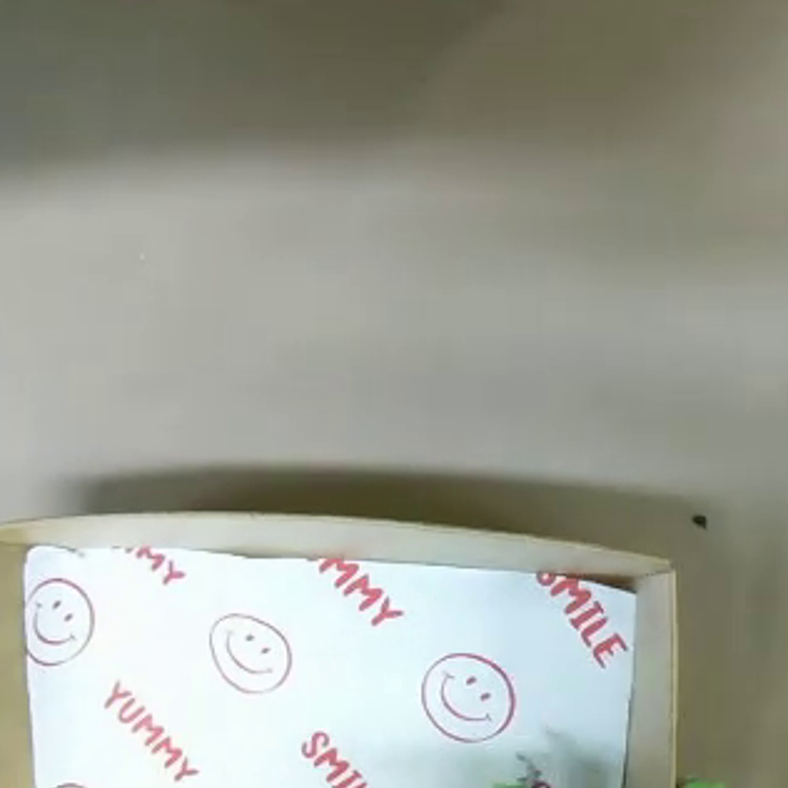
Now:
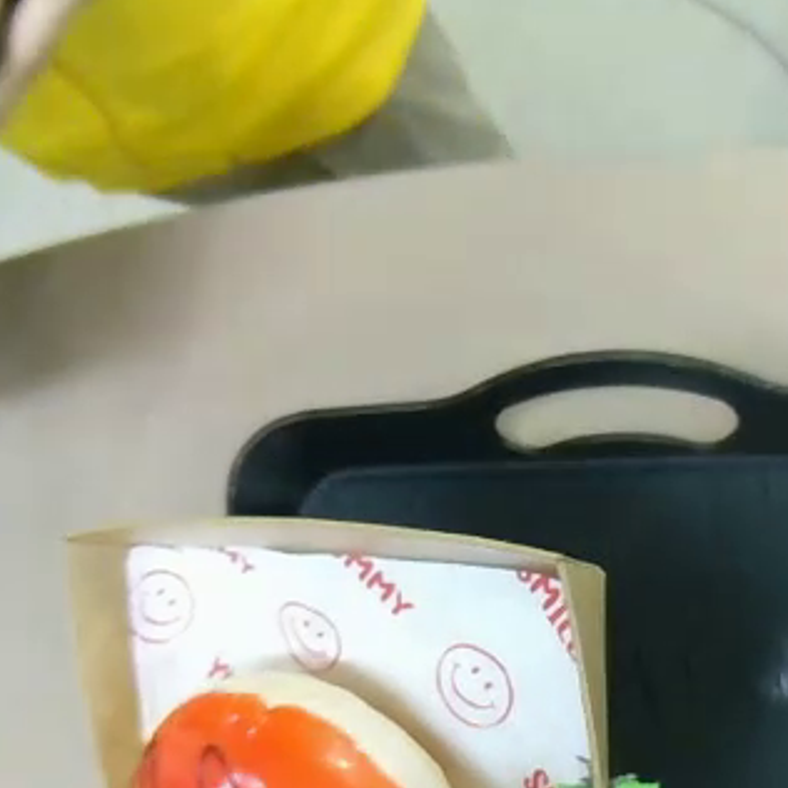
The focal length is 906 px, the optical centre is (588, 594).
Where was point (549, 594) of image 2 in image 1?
moved
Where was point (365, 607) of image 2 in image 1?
moved
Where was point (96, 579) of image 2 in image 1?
moved
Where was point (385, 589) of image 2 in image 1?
moved
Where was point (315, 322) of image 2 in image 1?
out of view
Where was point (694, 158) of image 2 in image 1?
out of view
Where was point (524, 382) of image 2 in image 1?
out of view
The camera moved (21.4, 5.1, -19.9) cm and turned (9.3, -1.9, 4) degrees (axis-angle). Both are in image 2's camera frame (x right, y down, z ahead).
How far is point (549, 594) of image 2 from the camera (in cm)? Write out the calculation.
Match in image 1: it moved, so can't triangulate
Estimated depth ≈ 15.6 cm
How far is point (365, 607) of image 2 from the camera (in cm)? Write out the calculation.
Match in image 1: it moved, so can't triangulate
Estimated depth ≈ 16.7 cm
